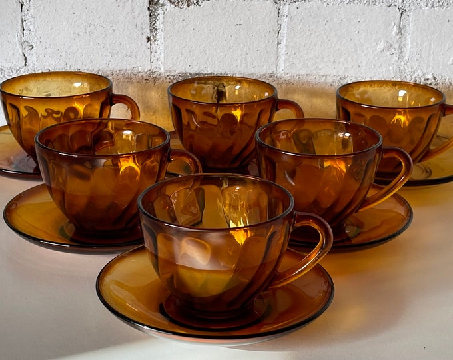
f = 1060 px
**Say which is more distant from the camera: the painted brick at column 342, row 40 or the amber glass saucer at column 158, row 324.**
the painted brick

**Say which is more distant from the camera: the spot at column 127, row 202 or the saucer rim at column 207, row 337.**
the spot at column 127, row 202

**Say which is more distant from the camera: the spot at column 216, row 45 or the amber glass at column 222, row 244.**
the spot at column 216, row 45

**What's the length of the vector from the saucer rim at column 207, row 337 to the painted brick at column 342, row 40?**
42.8 centimeters

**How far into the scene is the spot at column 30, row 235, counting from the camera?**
73.4 centimeters

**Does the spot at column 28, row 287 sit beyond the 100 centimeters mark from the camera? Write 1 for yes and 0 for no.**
0

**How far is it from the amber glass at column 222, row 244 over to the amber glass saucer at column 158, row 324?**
6.3 centimeters

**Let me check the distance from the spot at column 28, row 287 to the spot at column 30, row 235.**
5.3 centimeters

